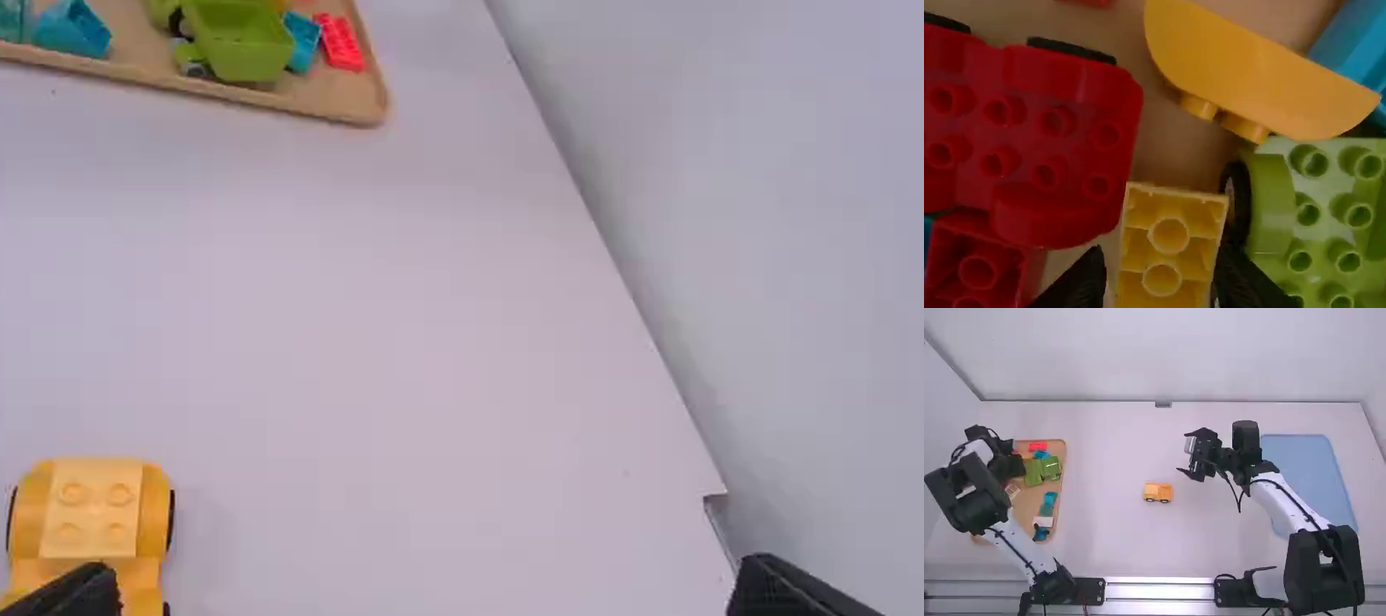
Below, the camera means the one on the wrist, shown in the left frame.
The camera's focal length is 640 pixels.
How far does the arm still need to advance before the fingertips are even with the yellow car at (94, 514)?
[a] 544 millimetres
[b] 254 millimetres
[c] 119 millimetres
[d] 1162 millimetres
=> [c]
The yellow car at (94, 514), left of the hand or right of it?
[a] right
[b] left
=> [b]
